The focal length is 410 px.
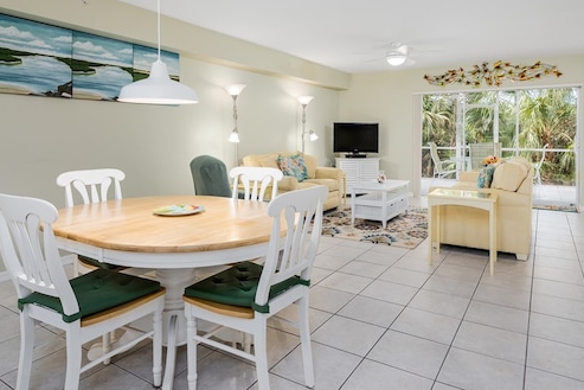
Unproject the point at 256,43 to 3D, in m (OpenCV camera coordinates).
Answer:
(-0.47, -2.03, 5.45)

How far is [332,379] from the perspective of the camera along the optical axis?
1.99m

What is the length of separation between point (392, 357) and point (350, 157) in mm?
6022

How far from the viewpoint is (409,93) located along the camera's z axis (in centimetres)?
748

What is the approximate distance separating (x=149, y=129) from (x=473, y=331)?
12.0 feet

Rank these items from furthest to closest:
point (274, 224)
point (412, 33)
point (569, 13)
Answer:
point (412, 33), point (569, 13), point (274, 224)

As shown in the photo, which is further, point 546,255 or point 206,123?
point 206,123

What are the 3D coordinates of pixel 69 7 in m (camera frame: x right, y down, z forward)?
(-1.89, -1.59, 3.52)

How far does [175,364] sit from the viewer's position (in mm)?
2178

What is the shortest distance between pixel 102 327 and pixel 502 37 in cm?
542

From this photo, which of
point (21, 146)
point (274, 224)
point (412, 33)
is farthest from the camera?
point (412, 33)

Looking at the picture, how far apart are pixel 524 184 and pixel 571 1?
1.82 metres

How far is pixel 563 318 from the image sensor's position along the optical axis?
2579 mm

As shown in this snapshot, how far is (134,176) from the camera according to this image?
437cm

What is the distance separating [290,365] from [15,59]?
126 inches

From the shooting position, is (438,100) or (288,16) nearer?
(288,16)

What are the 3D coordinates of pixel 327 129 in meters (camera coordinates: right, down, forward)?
(0.70, -1.27, 7.91)

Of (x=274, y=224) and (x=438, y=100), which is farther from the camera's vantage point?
(x=438, y=100)

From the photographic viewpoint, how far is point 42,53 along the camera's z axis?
350 cm

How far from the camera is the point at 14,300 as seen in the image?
3.03m

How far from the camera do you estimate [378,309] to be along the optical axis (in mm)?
2764

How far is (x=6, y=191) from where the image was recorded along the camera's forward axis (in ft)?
11.1

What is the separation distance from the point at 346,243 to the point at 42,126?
3.07 meters
